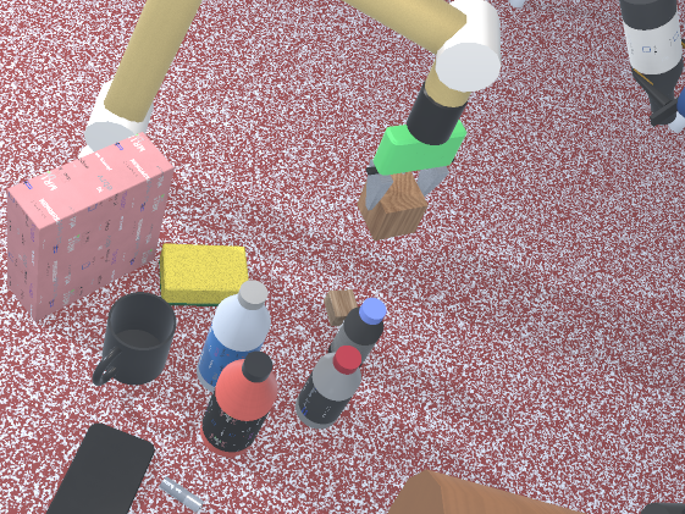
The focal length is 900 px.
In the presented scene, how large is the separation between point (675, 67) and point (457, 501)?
0.864 metres

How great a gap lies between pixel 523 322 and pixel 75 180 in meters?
0.651

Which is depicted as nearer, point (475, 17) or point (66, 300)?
point (475, 17)

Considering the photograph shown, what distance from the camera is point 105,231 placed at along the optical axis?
1.009 metres

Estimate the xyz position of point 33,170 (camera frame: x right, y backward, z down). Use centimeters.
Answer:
(-40.5, -117.8, -11.4)

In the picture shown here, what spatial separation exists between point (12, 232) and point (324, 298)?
40.8 cm

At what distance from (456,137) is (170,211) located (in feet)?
1.300

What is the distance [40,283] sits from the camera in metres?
0.998

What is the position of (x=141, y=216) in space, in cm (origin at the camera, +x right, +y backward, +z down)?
(-23.3, -104.0, -4.7)

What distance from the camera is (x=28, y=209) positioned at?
921 millimetres

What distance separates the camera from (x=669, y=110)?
1019 mm

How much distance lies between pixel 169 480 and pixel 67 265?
0.264 metres

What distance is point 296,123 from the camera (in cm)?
136.4

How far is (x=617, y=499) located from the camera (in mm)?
1152

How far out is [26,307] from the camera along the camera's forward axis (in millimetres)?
1058

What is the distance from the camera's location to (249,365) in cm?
91.6

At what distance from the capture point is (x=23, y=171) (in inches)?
46.18

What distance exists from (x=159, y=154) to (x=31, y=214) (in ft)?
0.530

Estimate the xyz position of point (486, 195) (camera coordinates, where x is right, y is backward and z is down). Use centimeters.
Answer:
(22.5, -139.5, -9.5)

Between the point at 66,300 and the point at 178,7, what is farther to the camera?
the point at 66,300
